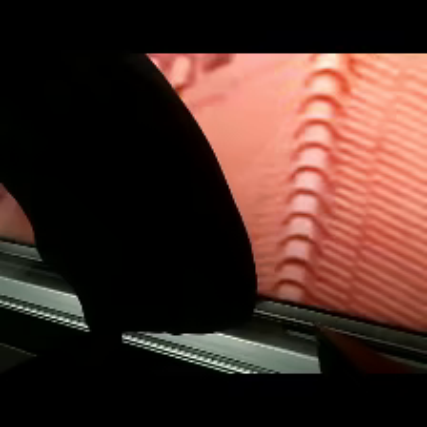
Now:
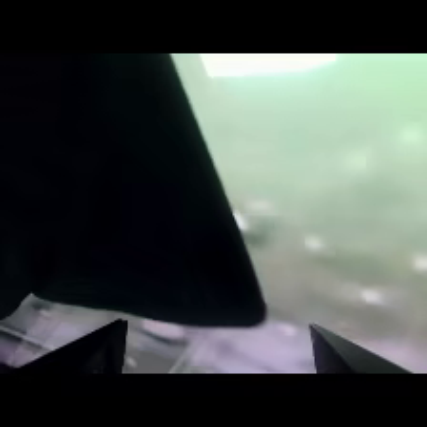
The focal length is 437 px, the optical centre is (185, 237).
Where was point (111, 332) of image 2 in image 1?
on the gripper
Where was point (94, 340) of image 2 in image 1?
on the gripper
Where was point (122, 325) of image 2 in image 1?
on the gripper
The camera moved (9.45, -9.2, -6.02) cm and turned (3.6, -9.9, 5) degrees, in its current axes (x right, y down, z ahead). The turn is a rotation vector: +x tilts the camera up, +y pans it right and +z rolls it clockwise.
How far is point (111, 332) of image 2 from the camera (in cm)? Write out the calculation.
Match in image 1: it moves with the camera, so can't triangulate
Estimated depth ≈ 14.8 cm
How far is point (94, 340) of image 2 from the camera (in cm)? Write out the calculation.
Match in image 1: it moves with the camera, so can't triangulate
Estimated depth ≈ 14.0 cm
